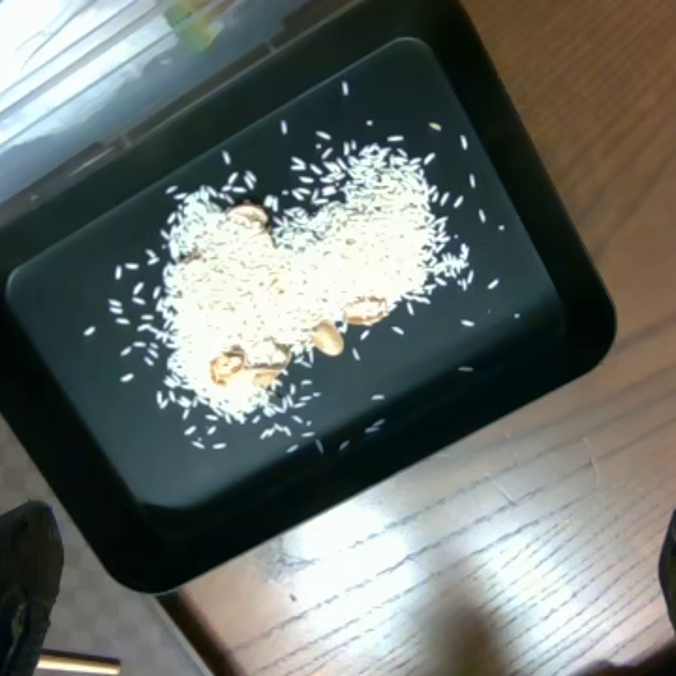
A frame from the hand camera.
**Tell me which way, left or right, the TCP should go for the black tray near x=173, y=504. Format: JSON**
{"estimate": "left"}

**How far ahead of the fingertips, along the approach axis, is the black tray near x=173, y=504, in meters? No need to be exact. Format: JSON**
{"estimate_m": 0.19}

